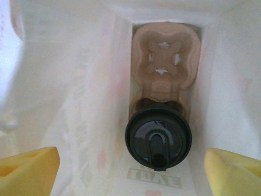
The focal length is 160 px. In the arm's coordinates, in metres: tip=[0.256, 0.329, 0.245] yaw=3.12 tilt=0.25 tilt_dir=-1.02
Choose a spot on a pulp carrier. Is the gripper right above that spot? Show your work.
Pulp carrier: pixel (165, 65)
Where the gripper would land: (146, 90)
Gap right in the picture ≈ 0.031 m
Gap up in the picture ≈ 0.039 m
Picture right, in the arm's axes = (cos(yaw), sin(yaw)) = (cos(3.12), sin(3.12)) = (-1.000, 0.022)
Picture up, in the arm's axes = (-sin(yaw), cos(yaw)) = (-0.022, -1.000)
Move = gap right × picture right + gap up × picture up = 0.031 × (-1.000, 0.022) + 0.039 × (-0.022, -1.000) = (-0.032, -0.038) m
New position = tip + move = (0.256, 0.329) + (-0.032, -0.038) = (0.224, 0.291) m
Distance to move = √((-0.032)² + (-0.038)²) = 0.050 m
Lined up (within 0.02 m)? 0.050 ≥ 0.02, so no
